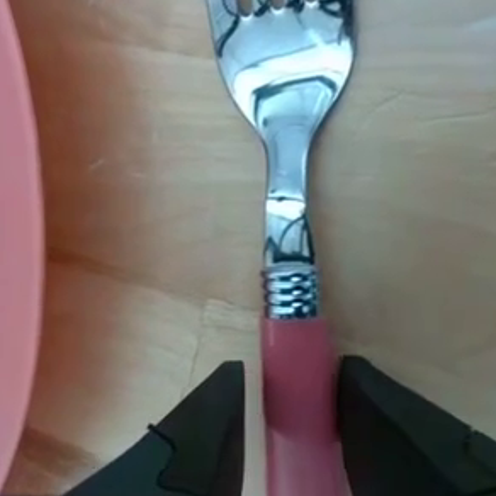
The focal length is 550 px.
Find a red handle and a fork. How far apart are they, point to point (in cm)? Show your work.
Red handle: at (308, 483), depth ≈ 9.6 cm
Fork: at (286, 41), depth ≈ 8.8 cm
Difference in the image plane ≈ 7.4 cm
Depth difference = 9.6 - 8.8 = 0.8 cm
Straight-line distance = √(difference in the image plane² + depth difference²) = √(7.4² + 0.8²) = 7.4 cm
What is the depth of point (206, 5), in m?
0.096
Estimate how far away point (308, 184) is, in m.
0.091
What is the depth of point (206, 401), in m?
0.084
